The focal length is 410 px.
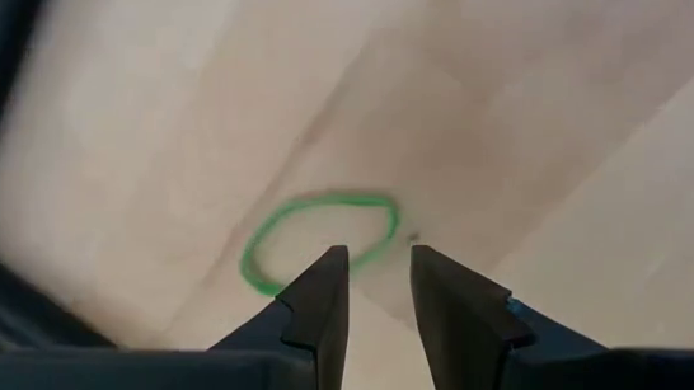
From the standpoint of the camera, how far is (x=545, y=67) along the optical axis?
0.469ft

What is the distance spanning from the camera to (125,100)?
17.1cm

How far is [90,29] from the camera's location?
6.42 inches

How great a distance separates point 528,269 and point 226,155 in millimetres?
132

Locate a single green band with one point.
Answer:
(319, 233)

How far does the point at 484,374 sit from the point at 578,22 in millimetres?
125

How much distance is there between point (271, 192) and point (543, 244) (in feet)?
0.36

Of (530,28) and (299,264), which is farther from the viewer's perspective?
(299,264)

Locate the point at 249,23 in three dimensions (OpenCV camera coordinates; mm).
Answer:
(-36, -64, 153)

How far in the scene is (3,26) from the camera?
6.23 inches

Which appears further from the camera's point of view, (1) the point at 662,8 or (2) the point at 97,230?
(2) the point at 97,230

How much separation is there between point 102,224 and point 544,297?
0.655 ft

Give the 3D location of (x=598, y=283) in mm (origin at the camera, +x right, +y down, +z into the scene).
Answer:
(100, 35, 163)

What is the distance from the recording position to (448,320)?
78mm

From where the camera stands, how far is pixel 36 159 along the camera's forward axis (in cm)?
18.6

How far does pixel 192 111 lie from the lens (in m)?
0.17

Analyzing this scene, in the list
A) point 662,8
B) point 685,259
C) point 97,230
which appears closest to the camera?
point 662,8

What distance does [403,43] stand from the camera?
0.483 ft
